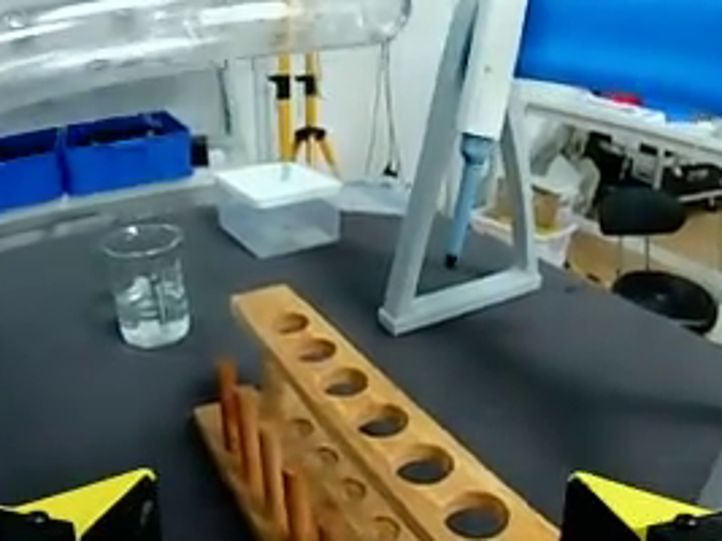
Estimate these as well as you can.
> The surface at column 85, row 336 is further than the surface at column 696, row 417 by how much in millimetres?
106 mm.
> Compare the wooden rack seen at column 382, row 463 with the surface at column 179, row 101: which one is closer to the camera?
The wooden rack seen at column 382, row 463.
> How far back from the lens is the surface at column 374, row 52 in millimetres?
2584 mm.
